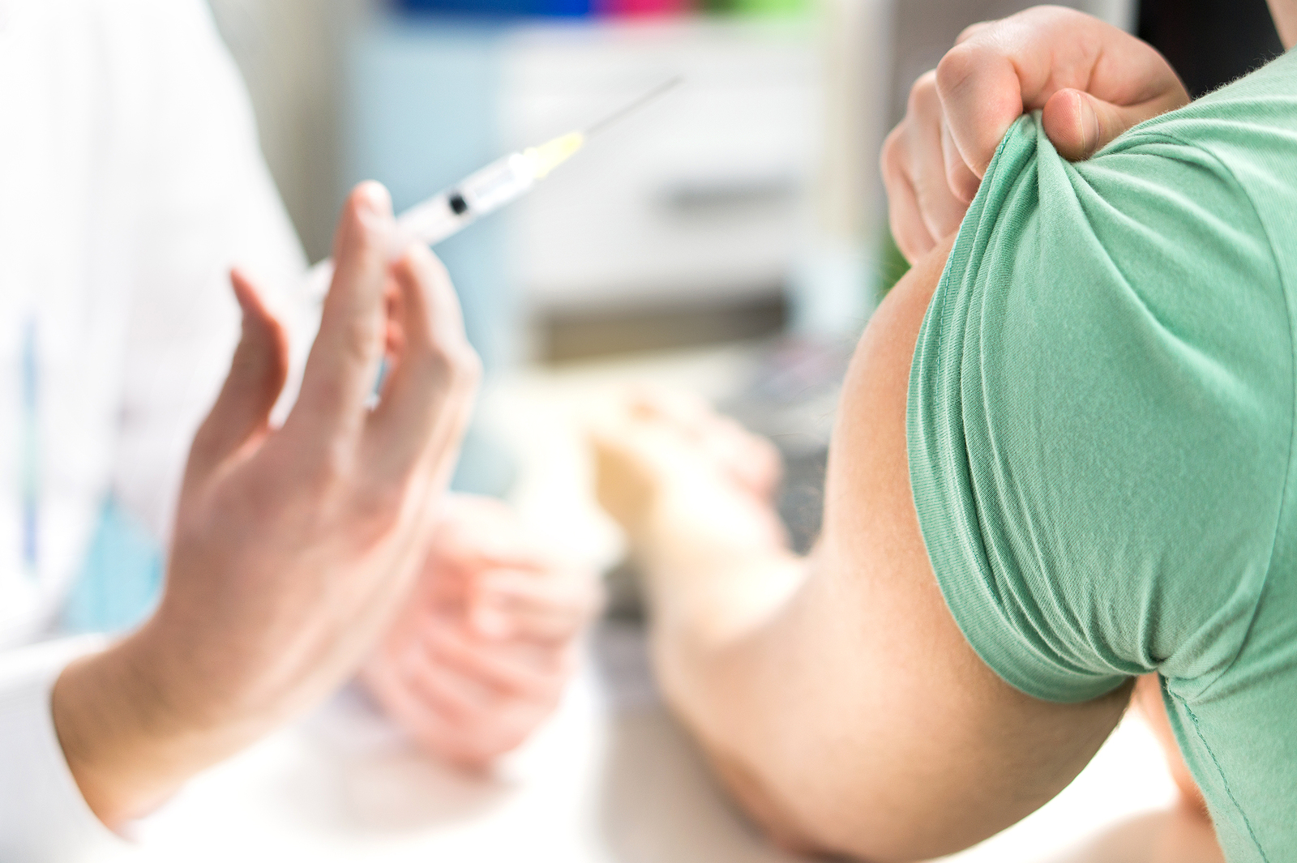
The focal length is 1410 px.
width of the syringe located at column 485, row 190 in scene (meters)	0.012
camera depth of the syringe needle located at column 633, row 105 (meters)	0.393
